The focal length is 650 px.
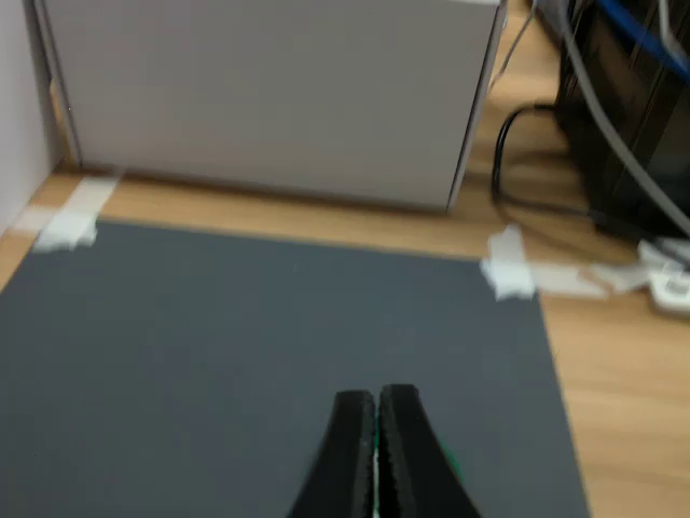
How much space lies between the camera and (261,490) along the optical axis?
0.383 metres

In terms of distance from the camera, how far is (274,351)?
1.528 ft

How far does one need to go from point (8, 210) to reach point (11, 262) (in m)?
0.050

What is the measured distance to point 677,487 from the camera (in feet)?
1.315

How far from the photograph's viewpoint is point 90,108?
1.912 feet

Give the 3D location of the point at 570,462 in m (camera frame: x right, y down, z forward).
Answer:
(0.138, 0.125, 0.406)

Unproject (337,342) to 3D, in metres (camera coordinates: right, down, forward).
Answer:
(-0.005, 0.061, 0.476)

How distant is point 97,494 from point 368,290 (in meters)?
0.240

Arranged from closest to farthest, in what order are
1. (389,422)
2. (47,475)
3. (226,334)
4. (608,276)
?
(389,422), (47,475), (226,334), (608,276)

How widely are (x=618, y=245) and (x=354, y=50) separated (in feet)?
0.929

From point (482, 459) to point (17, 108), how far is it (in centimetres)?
44.8

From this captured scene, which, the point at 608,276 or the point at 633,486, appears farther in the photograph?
the point at 608,276

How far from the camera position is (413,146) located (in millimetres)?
576

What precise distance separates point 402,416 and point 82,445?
0.308m

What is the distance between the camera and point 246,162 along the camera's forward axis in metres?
0.602

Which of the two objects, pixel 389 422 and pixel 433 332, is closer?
pixel 389 422

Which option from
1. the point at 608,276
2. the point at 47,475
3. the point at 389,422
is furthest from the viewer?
the point at 608,276

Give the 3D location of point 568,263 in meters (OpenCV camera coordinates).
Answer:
(0.188, 0.004, 0.556)

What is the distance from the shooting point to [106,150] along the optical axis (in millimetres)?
610

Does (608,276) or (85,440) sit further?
(608,276)

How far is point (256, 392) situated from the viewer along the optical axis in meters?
0.437

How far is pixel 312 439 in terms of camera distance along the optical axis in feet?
1.349

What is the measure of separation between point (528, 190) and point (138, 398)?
412mm
